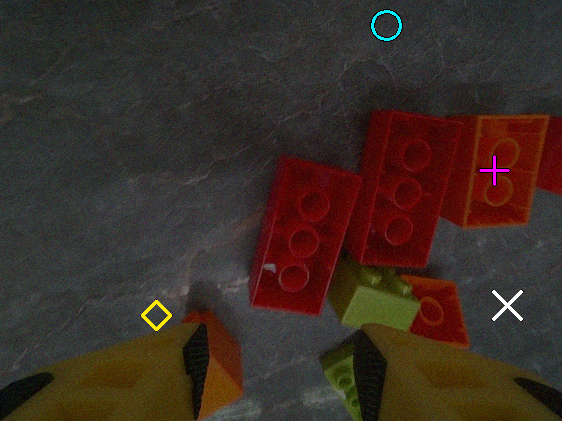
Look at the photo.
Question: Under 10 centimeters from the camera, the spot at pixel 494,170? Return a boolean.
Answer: false

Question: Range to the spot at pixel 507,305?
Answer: 19.3 centimeters

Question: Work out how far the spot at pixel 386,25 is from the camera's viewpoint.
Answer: 14.3 centimeters

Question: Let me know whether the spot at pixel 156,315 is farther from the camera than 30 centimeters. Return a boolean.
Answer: false

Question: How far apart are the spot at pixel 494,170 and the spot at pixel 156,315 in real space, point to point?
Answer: 16.7 centimeters

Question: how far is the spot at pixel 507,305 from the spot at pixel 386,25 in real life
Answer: 16.4 centimeters

